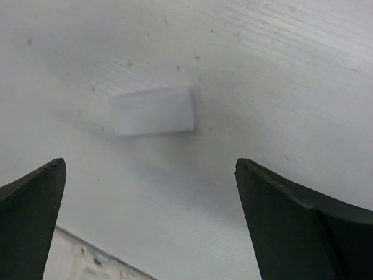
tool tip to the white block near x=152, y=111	7.4cm
